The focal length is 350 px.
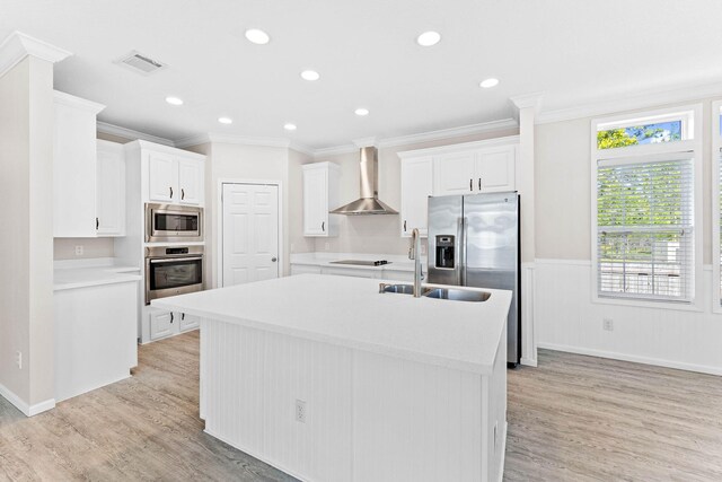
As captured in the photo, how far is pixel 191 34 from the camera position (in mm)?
2305

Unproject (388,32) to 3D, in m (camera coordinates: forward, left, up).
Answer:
(2.29, -0.18, 1.37)

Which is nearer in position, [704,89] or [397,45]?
[397,45]

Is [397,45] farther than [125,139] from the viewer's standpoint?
No

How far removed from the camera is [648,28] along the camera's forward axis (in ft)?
7.38

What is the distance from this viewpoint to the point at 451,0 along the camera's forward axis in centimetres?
198

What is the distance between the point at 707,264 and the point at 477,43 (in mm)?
2911

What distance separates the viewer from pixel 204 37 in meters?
2.35

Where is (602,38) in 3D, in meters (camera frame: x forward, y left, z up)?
(2.36, -1.65, 1.37)

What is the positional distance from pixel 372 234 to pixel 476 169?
1772mm

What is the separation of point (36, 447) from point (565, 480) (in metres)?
3.00

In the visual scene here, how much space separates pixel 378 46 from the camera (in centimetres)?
246

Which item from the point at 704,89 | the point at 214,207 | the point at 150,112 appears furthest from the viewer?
the point at 214,207

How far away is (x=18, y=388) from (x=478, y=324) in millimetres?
3229

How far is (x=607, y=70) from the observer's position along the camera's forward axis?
9.29 feet

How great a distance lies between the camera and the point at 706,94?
314 cm

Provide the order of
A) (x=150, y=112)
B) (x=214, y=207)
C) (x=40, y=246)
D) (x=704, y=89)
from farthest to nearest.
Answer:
(x=214, y=207), (x=150, y=112), (x=704, y=89), (x=40, y=246)

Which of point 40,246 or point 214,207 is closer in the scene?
point 40,246

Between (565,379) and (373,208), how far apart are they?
2.78m

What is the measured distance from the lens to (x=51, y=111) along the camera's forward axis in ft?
8.06

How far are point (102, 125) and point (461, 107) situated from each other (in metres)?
4.11

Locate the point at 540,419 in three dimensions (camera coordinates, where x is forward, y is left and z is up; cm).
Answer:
(239, -124, -122)

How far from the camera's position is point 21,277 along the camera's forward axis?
243cm
